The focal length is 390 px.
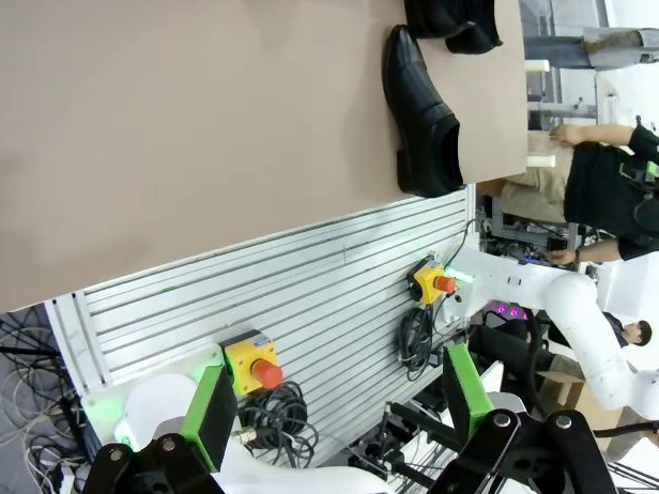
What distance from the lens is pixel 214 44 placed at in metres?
0.37

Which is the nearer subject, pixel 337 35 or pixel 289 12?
pixel 289 12

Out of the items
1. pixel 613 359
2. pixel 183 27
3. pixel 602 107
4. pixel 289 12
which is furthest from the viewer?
pixel 602 107

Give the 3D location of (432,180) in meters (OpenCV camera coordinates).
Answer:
(0.153, -0.099, 0.557)

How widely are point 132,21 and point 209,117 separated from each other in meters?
0.14

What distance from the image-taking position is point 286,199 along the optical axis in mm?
474

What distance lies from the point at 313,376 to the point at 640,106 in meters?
3.75

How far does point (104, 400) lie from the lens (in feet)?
1.54

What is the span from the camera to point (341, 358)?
81.0 cm

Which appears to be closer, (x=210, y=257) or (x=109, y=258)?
(x=109, y=258)

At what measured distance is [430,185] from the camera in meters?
0.57

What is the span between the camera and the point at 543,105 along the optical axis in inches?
85.05

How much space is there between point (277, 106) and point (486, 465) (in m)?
0.43

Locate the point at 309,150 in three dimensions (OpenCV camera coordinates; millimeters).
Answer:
(-25, -123, 484)

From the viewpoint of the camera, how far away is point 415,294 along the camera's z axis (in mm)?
914

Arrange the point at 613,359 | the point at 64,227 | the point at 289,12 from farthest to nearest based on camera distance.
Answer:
the point at 613,359
the point at 289,12
the point at 64,227

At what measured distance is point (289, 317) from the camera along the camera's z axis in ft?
2.27

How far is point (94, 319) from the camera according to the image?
18.08 inches

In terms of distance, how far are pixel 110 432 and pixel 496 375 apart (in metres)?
1.20

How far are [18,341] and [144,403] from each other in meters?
0.83

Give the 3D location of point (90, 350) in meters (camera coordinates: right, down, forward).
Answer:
(-0.335, 0.142, 0.459)

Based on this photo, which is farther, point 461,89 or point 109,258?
point 461,89

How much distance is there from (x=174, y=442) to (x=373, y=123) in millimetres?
526
